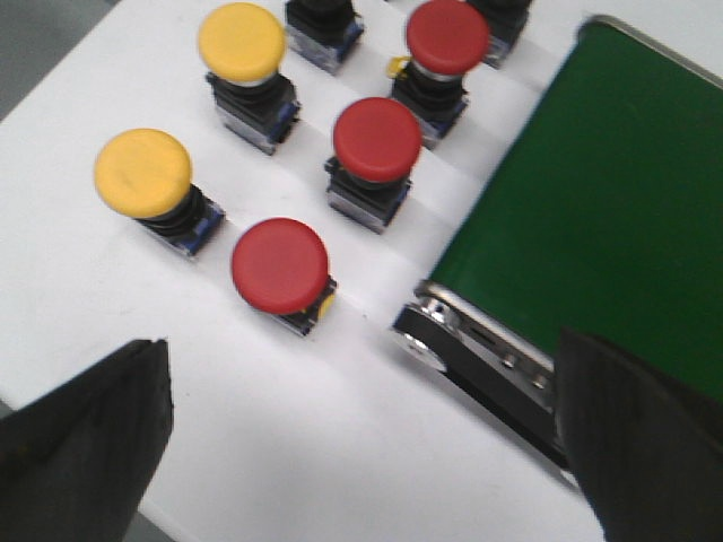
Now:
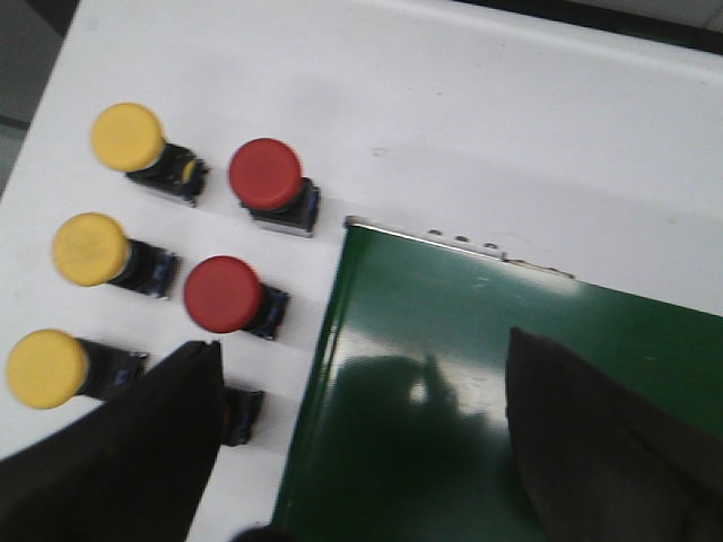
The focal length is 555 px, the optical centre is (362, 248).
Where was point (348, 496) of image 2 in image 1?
[538, 267]
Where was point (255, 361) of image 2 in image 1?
hidden
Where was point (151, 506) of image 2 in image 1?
on the gripper
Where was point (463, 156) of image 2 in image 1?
[676, 48]
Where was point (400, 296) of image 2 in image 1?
[639, 102]
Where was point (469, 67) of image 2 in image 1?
out of view
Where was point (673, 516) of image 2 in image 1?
on the gripper
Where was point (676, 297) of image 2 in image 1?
out of view
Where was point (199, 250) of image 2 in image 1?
[387, 41]
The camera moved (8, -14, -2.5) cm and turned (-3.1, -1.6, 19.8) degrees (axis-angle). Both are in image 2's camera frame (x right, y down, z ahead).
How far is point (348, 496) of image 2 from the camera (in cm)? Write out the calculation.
Match in image 1: (538, 267)
Lens distortion: small
With the camera's turn undone = (538, 267) rotated by (3.1, 1.6, -19.8) degrees = (546, 173)
Disparity in y = 173 - 496 = -323 px
Pixels from centre = 173 - 248 = -75 px
Depth = (focal length * move down - pixels from centre * move ahead) / disparity = (555 * (-14) - (-75) * (-2.5)) / (-323) = (-7770 - 187.5) / (-323) = -7957.5 / (-323) = 24.6 cm
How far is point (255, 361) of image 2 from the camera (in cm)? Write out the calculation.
Match in image 1: hidden, so can't triangulate
Depth by eye ~ 33.4 cm
